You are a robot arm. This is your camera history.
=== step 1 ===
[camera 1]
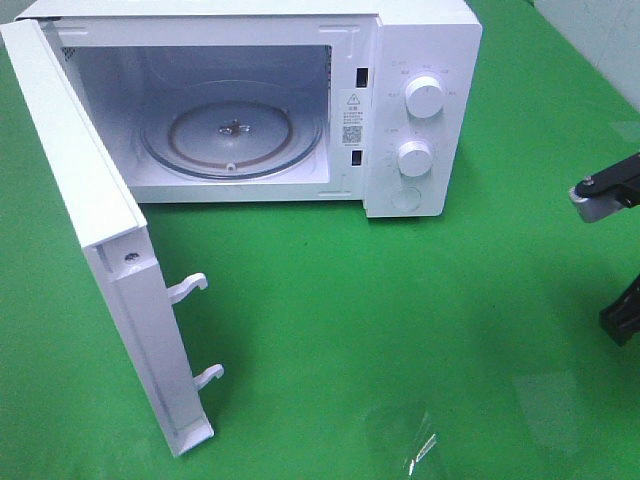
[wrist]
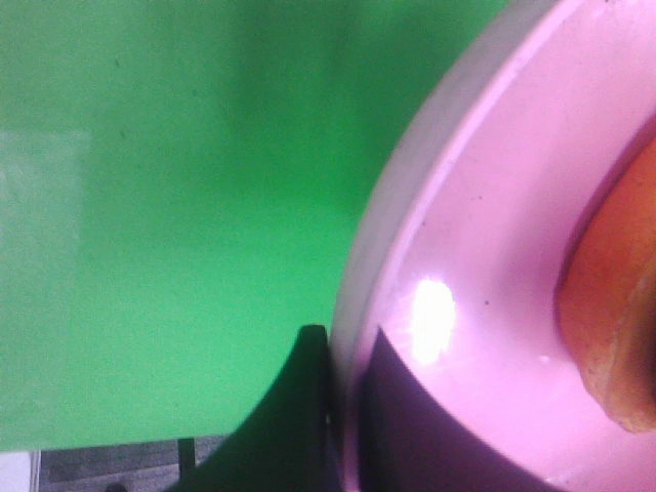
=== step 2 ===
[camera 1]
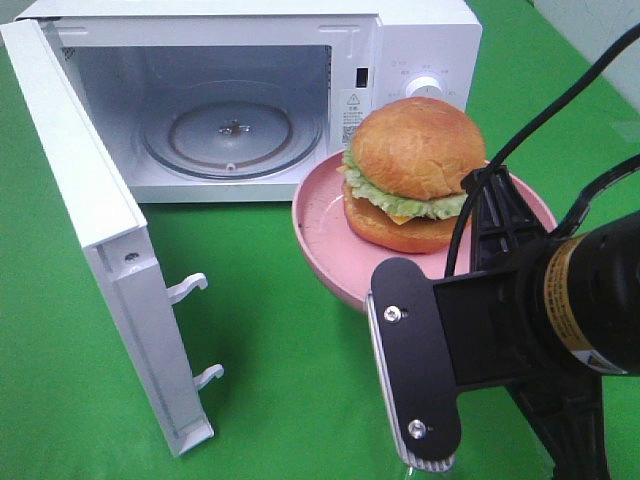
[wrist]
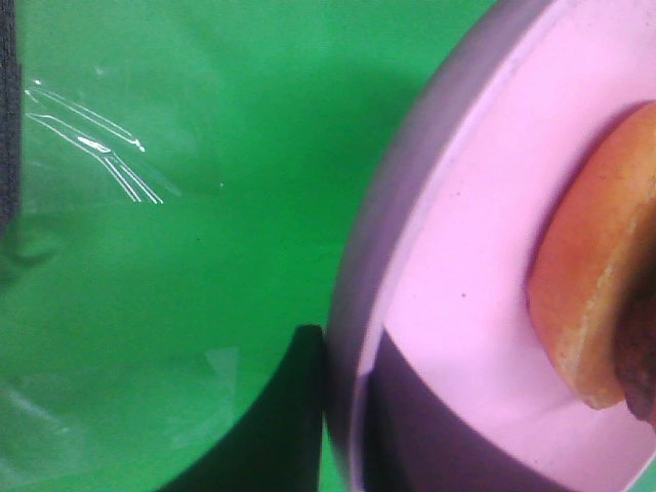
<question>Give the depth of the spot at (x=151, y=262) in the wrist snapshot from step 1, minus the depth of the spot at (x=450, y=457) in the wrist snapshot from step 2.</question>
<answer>116mm</answer>
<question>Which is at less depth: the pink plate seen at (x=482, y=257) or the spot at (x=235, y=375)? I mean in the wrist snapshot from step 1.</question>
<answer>The pink plate seen at (x=482, y=257)</answer>
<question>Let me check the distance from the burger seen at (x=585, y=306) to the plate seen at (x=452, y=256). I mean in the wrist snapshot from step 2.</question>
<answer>~41mm</answer>
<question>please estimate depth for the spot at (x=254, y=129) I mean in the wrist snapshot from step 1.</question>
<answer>~182mm</answer>
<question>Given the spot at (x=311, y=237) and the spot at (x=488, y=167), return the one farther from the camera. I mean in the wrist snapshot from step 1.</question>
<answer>The spot at (x=311, y=237)</answer>
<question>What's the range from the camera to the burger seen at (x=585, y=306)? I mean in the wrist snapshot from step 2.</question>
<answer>~136mm</answer>
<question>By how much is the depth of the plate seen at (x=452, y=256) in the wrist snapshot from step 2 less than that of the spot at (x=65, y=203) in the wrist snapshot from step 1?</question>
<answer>39mm</answer>
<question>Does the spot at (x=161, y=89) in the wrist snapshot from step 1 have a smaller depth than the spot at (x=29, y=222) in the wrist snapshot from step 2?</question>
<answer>Yep</answer>
